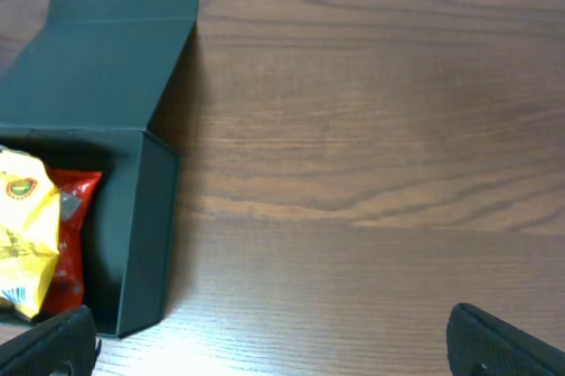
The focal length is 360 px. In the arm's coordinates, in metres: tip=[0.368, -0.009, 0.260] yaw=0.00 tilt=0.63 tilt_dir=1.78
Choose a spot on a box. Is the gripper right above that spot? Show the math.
Box: pixel (66, 110)
Where the gripper would land: (308, 285)
Gap right in the image ~ -0.225 m
Gap up in the image ~ 0.164 m
Image right, in the arm's axes = (cos(yaw), sin(yaw)) = (cos(0.00), sin(0.00)) = (1.000, 0.000)
Image up, in the arm's axes = (-sin(yaw), cos(yaw)) = (0.000, 1.000)
Move = gap right * image right + gap up * image up = -0.225 * (1.000, 0.000) + 0.164 * (0.000, 1.000) = (-0.225, 0.164) m
New position = tip + move = (0.368, -0.009) + (-0.225, 0.164) = (0.143, 0.155) m
Length of the move = sqrt((-0.225)**2 + 0.164**2) = 0.278 m
Lined up (within 0.02 m)? 0.278 >= 0.02, so no
